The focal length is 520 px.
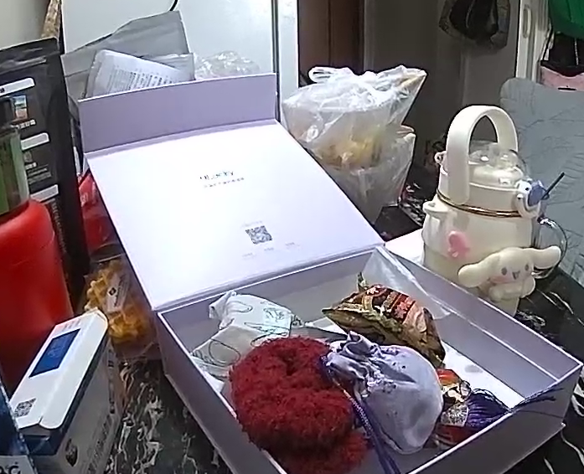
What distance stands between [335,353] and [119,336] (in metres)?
0.209

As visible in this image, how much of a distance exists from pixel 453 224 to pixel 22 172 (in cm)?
32.5

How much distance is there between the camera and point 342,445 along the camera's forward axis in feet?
0.782

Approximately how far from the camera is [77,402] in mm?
268

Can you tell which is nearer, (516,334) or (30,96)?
(516,334)

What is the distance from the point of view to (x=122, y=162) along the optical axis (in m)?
0.490

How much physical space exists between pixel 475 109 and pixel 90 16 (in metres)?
0.898

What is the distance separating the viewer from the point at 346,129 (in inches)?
23.35

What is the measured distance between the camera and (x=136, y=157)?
498 mm

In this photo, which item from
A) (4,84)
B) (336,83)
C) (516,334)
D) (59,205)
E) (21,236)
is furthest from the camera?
(336,83)

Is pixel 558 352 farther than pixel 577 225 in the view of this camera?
No

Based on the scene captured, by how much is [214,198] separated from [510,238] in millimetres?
261

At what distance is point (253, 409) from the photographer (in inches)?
9.83

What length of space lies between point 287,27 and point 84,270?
2.702 ft

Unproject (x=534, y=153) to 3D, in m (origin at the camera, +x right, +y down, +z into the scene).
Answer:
(0.490, -0.192, 0.973)

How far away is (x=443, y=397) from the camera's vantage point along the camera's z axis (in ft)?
0.969

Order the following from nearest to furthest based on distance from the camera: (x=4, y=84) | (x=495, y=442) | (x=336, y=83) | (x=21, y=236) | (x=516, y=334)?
(x=495, y=442), (x=21, y=236), (x=516, y=334), (x=4, y=84), (x=336, y=83)

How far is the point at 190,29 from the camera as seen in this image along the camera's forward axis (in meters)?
1.037

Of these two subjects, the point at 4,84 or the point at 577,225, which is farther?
the point at 577,225

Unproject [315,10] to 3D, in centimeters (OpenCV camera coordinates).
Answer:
(17.6, -179.2, 375.5)

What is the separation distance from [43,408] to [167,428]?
115 mm

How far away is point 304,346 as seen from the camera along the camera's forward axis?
301 millimetres

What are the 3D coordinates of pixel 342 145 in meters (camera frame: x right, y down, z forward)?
(0.059, -0.111, 0.607)
